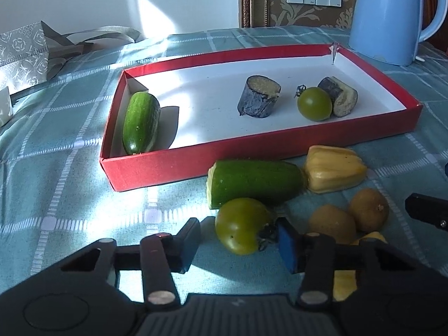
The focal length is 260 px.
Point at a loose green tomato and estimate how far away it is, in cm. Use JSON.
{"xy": [243, 225], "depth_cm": 13.6}
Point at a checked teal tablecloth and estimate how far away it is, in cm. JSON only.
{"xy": [54, 162], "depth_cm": 21.6}
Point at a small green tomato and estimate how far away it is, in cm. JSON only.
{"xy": [314, 103], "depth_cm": 23.9}
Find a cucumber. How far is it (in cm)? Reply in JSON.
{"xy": [141, 122], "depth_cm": 21.1}
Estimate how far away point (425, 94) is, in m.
0.330
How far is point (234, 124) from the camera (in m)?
0.252
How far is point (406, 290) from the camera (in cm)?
5.5
